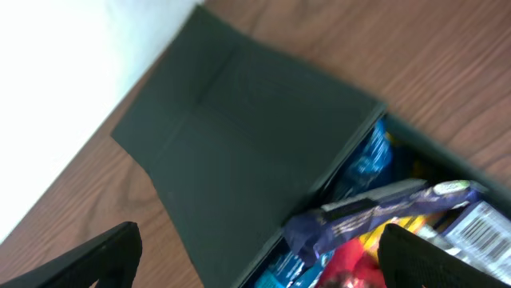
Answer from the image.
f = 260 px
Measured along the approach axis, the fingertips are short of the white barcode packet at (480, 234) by 0.061 m.
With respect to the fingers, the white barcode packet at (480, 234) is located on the right.
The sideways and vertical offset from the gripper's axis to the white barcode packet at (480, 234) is 0.154 m to the right and 0.061 m down.
